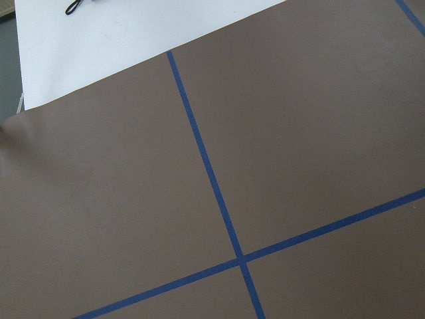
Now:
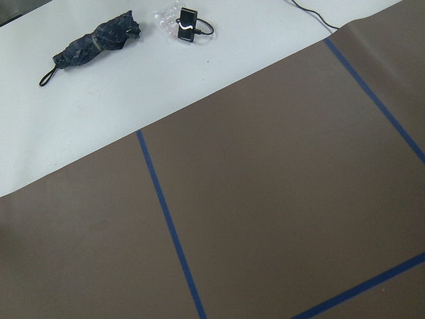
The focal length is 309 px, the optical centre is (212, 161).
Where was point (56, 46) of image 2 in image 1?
out of view
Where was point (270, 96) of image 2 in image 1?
[308, 20]
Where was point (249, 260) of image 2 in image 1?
[278, 175]
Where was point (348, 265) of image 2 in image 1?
[380, 183]
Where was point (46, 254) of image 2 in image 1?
[73, 164]
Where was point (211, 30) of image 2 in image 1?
out of view
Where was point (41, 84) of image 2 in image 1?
[67, 13]
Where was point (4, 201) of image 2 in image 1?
[32, 114]
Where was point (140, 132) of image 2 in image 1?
[170, 52]
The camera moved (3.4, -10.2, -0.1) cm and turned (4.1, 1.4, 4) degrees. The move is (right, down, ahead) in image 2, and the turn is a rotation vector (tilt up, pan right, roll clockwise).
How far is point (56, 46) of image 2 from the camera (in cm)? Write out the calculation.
Match in image 1: out of view, so can't triangulate
Estimated depth ≈ 89.5 cm
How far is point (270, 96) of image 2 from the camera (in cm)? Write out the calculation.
Match in image 1: (308, 20)
Lens distortion: small
Corrected for the turn = (308, 20) rotated by (-4.1, -1.4, -4) degrees = (288, 41)
Parallax in y = 41 - 96 = -55 px
Pixels from centre = 41 - 161 = -120 px
Depth = (focal length * move down - pixels from centre * move ahead) / parallax = (309 * (-10.2) - (-120) * (-0.1)) / (-55) = (-3151.8 - 12) / (-55) = -3163.8 / (-55) = 57.5 cm
